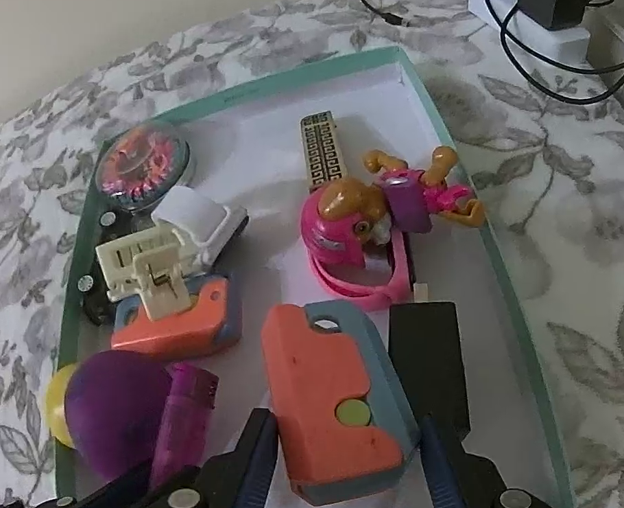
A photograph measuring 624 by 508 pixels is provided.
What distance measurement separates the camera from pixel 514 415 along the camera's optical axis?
160mm

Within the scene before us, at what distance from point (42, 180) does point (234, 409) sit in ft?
1.032

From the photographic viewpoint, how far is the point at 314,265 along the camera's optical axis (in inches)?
8.18

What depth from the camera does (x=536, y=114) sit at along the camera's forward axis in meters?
0.251

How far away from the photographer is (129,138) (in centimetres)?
28.4

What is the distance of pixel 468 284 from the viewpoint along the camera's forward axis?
0.198m

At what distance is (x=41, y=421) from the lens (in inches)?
8.69

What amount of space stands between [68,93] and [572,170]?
21.83 inches

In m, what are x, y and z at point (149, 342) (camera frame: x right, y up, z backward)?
(-0.082, -0.043, -0.198)

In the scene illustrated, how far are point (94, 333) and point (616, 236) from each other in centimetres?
31.4

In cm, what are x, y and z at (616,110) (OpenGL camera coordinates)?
(21.9, 11.6, -24.0)

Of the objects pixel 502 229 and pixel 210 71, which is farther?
pixel 210 71

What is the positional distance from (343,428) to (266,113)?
24.9 cm

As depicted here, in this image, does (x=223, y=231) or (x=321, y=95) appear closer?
(x=223, y=231)

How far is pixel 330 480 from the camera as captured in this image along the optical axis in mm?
103

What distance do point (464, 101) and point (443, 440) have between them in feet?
0.799

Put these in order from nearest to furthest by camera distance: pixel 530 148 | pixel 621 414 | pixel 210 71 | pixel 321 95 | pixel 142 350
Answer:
1. pixel 621 414
2. pixel 142 350
3. pixel 530 148
4. pixel 321 95
5. pixel 210 71

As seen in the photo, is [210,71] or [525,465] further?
[210,71]

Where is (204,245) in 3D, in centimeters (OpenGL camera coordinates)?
(-5.1, 0.5, -19.7)

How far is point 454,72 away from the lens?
290 millimetres

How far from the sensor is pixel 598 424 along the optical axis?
14.8cm

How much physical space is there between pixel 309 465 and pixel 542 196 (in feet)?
0.646

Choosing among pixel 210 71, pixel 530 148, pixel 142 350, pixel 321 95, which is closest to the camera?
pixel 142 350
